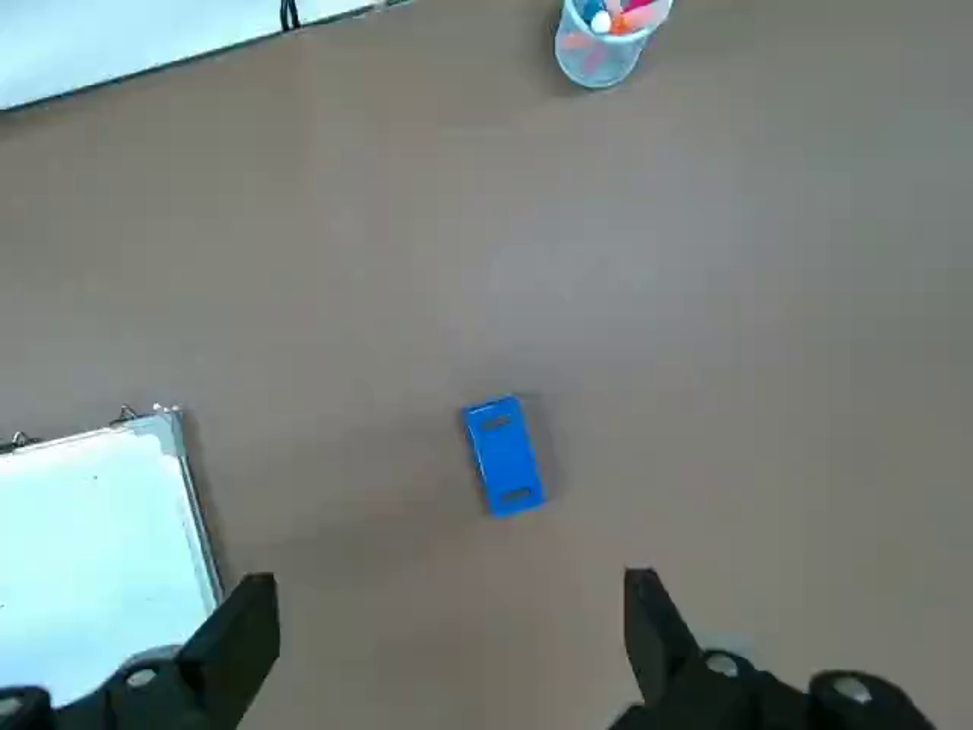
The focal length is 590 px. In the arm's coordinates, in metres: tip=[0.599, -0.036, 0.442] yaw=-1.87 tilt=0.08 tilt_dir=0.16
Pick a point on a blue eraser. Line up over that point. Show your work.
Blue eraser: pixel (494, 425)
Going straight down, the gripper lands at: (496, 407)
Error right in the image ≈ -0.001 m
Error up in the image ≈ -0.016 m
Image right, in the arm's axes = (cos(yaw), sin(yaw)) = (cos(-1.87), sin(-1.87)) = (-0.295, -0.956)
Image up, in the arm's axes = (-sin(yaw), cos(yaw)) = (0.956, -0.295)
Move = error right · image right + error up · image up = -0.001 · (-0.295, -0.956) + (-0.016) · (0.956, -0.295) = (-0.015, 0.006) m
New position = tip + move = (0.599, -0.036) + (-0.015, 0.006) = (0.584, -0.030) m
Distance to move = √((-0.015)² + 0.006²) = 0.016 m
Lined up already (within 0.02 m)? 0.016 < 0.02, so yes
